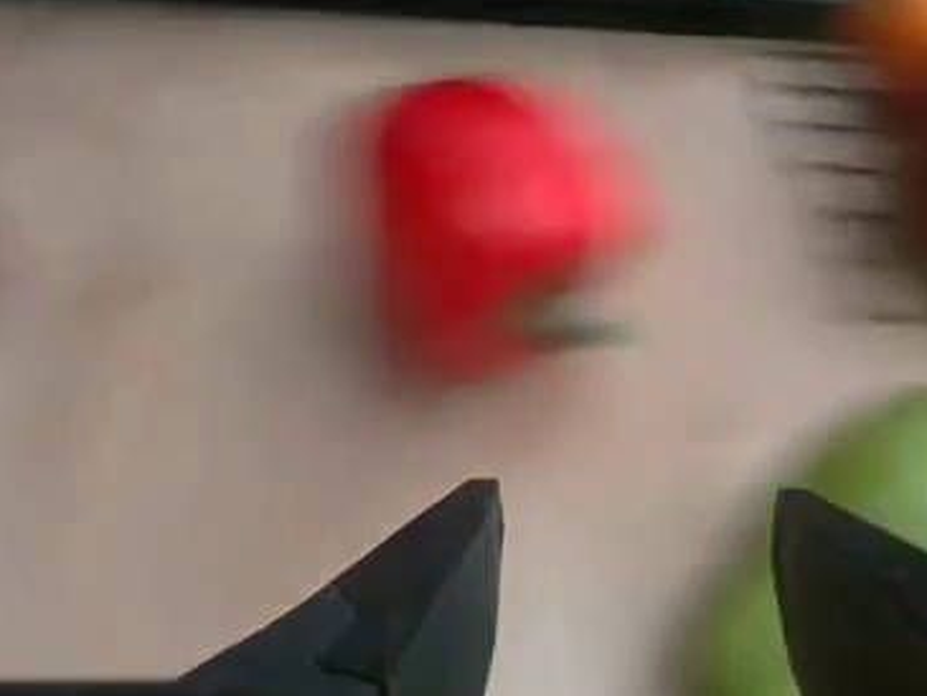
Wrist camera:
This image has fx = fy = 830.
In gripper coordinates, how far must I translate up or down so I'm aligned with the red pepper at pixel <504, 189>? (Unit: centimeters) Up by 2.7 cm
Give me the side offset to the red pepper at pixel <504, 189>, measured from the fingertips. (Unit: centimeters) Left by 2.7 cm
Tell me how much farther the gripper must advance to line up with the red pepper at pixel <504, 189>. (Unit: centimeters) 11.2 cm
